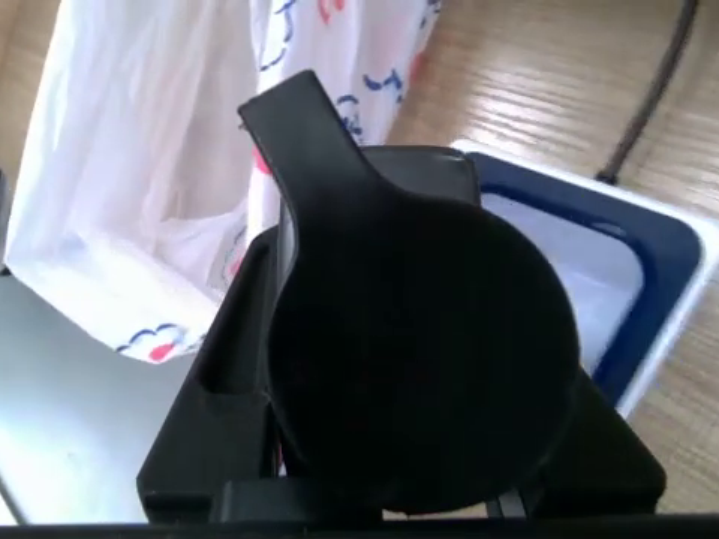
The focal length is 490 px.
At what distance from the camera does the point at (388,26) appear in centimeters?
It's about 22.7 cm away.
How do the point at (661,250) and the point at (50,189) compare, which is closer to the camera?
The nearer one is the point at (661,250).
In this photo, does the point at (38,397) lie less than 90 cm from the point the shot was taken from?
No.
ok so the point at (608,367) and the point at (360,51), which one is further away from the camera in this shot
It would be the point at (360,51).
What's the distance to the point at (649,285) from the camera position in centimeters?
Close to 14.9 cm.
